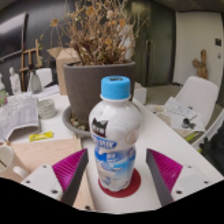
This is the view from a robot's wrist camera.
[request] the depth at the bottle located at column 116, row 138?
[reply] 12 cm
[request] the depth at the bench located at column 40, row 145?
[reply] 30 cm
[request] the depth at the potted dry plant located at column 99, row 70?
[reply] 25 cm
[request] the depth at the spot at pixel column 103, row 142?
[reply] 13 cm
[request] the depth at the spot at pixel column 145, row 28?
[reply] 245 cm
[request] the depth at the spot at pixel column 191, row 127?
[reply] 76 cm
